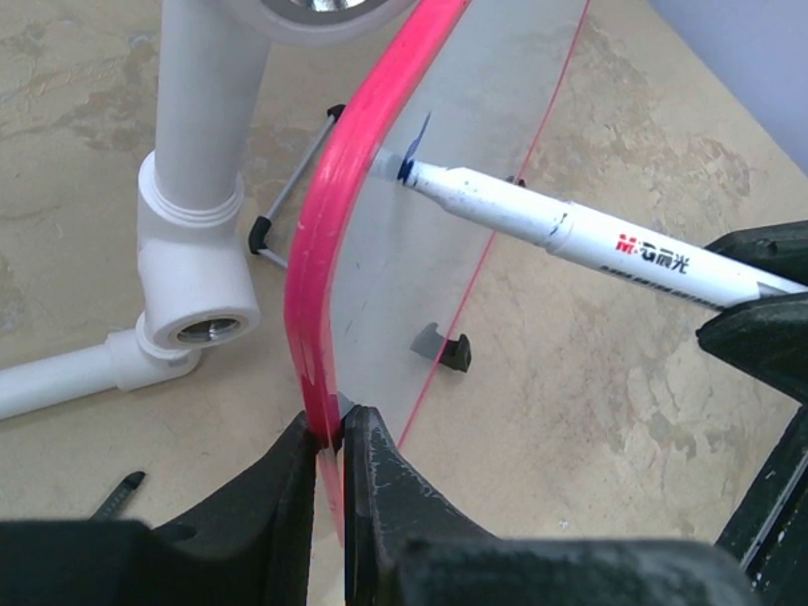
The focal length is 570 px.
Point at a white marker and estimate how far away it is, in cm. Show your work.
Pixel: (579, 233)
Edge pixels: (402, 170), (756, 298)
Apparent size = sqrt((756 - 402)^2 + (298 - 170)^2) = 376 px
Real size: about 6.9 cm
Depth = focal length * real size / apparent size = 570 * 6.9 / 376 = 10.5 cm
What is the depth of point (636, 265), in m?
0.101
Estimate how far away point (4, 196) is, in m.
0.347
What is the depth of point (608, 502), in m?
0.407
